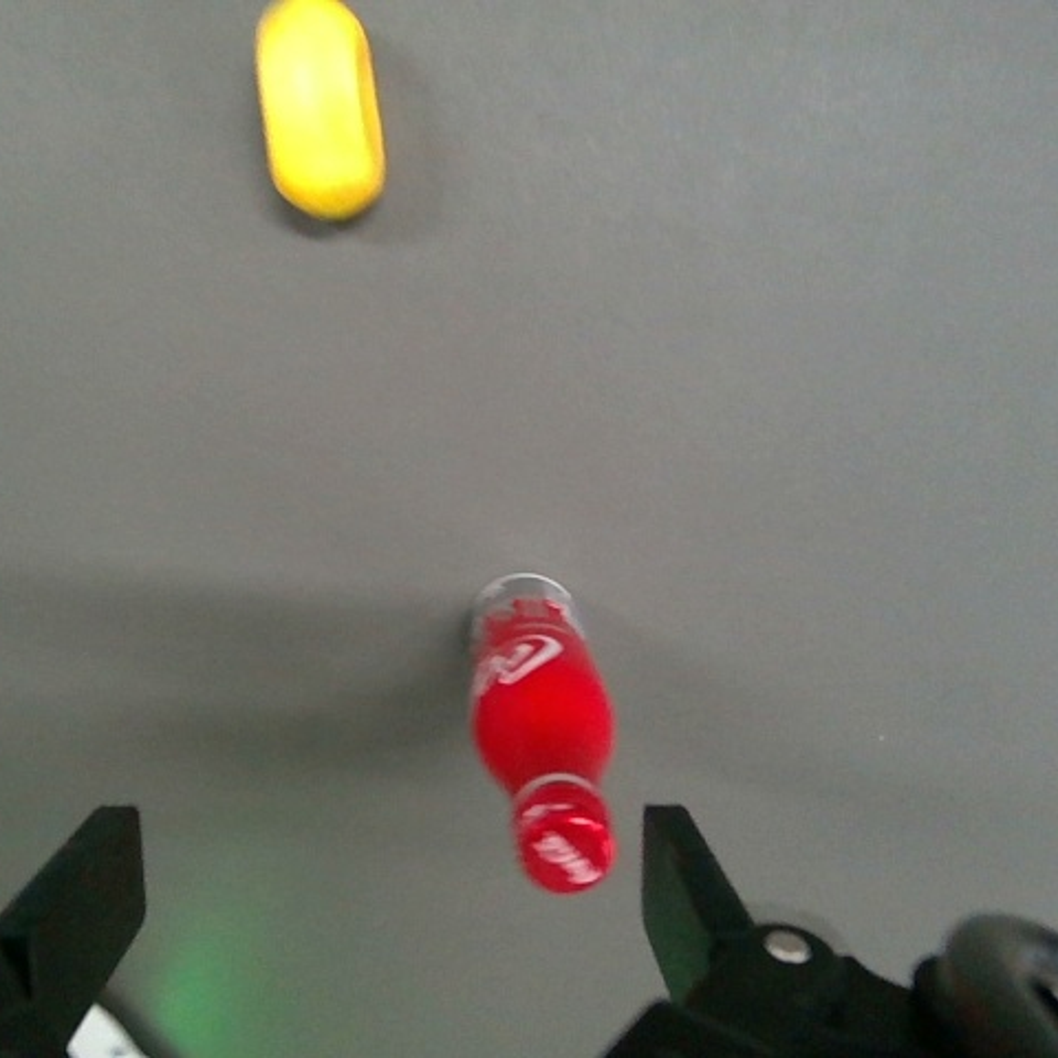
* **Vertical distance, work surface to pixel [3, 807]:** 0 centimeters.
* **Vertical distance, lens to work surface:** 39 centimeters.
